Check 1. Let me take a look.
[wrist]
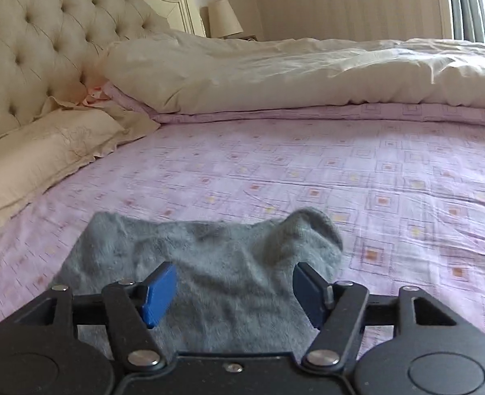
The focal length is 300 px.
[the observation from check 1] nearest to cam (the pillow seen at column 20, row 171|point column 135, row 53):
the pillow seen at column 20, row 171
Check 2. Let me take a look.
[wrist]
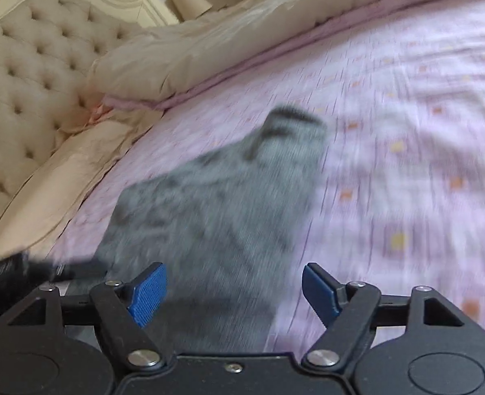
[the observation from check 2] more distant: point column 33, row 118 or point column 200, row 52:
point column 33, row 118
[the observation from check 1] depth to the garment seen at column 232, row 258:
20.2 cm
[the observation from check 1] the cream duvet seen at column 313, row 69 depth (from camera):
56.8 cm
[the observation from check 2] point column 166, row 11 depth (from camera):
149.1 cm
